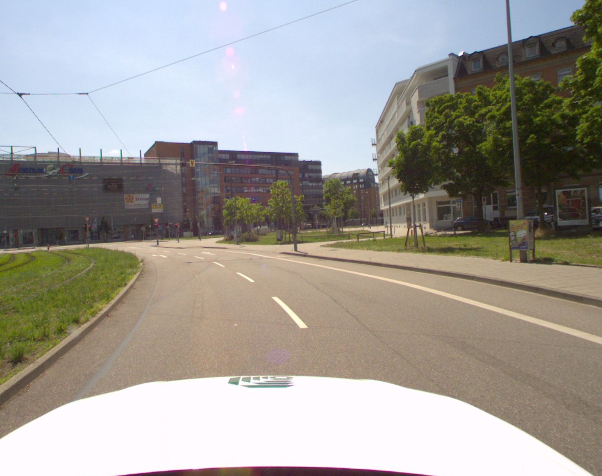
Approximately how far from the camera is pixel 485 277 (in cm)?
1049

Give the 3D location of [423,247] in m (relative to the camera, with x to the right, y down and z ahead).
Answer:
(5.98, 0.45, 20.84)

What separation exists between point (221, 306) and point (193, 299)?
4.41 ft

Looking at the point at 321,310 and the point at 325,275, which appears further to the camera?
the point at 325,275

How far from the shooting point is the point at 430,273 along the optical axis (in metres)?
12.7

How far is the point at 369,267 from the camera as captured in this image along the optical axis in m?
15.5

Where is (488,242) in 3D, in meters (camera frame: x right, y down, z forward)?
(9.64, 0.19, 22.24)

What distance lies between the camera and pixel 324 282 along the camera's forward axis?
11.5 meters

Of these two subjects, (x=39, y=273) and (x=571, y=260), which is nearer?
(x=571, y=260)

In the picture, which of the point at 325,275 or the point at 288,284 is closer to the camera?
the point at 288,284

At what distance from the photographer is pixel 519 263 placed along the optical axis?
12604 millimetres

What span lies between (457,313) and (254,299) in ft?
13.2

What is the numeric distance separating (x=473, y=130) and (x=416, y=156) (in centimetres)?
1386

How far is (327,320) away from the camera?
6.67 meters

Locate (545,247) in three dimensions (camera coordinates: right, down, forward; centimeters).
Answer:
(941, 34, 1686)

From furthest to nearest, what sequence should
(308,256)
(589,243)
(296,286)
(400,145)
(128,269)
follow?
(308,256), (400,145), (589,243), (128,269), (296,286)

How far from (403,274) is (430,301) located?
4530 millimetres

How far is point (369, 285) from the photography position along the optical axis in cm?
1063

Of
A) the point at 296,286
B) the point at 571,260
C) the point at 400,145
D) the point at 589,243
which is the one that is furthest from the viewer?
the point at 400,145

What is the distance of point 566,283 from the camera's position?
29.6 feet

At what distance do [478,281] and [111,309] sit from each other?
28.5 ft

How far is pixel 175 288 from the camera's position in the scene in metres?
10.9

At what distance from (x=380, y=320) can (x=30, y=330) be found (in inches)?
212
